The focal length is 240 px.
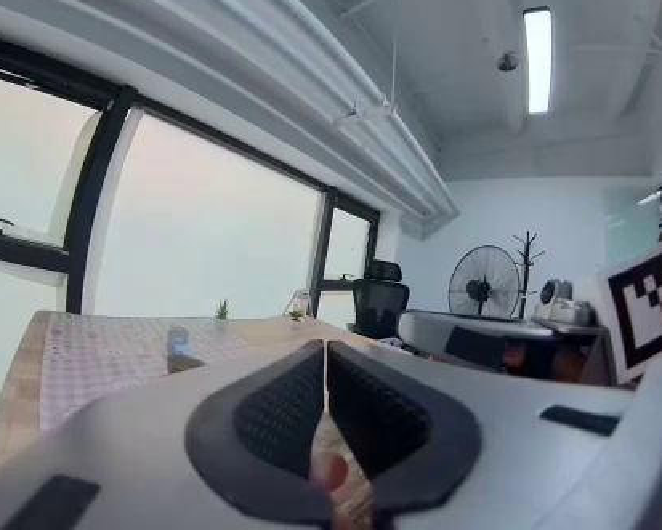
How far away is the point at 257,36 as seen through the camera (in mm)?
715

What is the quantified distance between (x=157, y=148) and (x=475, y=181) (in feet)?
12.288

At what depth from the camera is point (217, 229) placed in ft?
4.706

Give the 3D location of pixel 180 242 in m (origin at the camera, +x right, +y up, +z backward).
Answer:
(-0.874, 0.108, -1.265)

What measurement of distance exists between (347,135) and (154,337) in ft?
5.248

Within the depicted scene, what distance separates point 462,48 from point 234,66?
2.235 meters

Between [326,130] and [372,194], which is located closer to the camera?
[326,130]

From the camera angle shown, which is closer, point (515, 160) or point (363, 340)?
point (363, 340)

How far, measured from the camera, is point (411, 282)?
11.406 ft

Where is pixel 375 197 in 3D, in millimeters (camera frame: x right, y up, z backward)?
(449, 659, -2303)

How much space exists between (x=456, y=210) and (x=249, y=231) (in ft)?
9.341

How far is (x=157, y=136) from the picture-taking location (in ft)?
3.393

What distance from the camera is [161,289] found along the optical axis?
3.991ft

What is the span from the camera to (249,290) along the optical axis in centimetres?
169.6

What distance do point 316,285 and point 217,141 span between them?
139.7cm

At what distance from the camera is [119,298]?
1046 mm

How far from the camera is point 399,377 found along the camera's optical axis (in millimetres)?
82

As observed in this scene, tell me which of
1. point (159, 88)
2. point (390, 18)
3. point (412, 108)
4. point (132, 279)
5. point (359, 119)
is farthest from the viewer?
point (412, 108)

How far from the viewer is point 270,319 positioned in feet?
4.504

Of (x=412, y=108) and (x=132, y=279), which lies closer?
(x=132, y=279)

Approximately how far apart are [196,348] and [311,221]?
1.507m

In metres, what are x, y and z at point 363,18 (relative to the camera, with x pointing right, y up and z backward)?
(0.314, 2.206, -1.495)

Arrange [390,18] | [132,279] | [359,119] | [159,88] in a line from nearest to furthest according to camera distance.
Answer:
[159,88] < [132,279] < [359,119] < [390,18]
